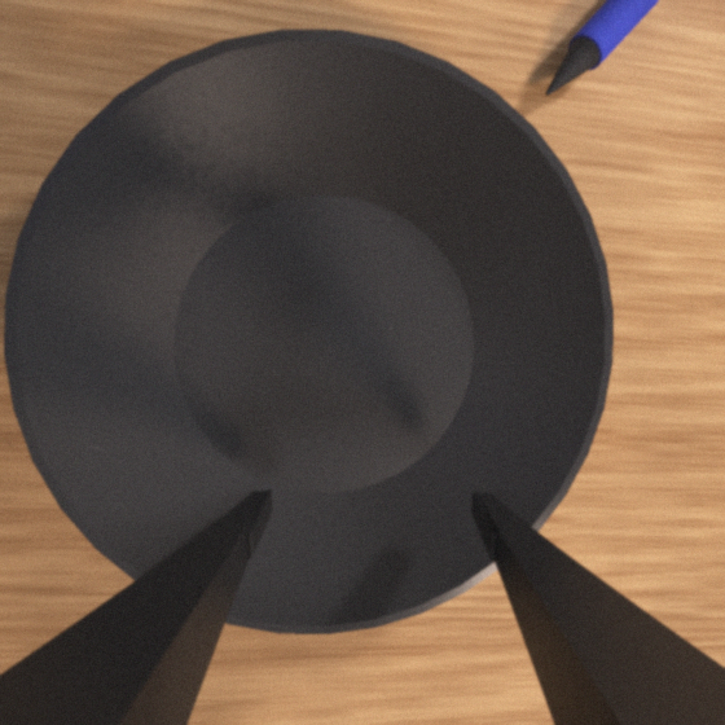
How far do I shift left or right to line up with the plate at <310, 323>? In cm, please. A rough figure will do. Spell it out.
Two centimetres left

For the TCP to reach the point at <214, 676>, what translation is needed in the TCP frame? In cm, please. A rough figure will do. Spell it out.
Six centimetres left, then eight centimetres down, then one centimetre forward

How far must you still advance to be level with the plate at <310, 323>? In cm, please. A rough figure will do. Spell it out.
Two centimetres

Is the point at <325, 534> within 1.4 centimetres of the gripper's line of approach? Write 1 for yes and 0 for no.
0

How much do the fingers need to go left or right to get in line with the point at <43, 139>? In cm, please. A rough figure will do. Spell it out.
Ten centimetres left

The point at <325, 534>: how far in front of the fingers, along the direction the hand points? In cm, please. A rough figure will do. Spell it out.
One centimetre

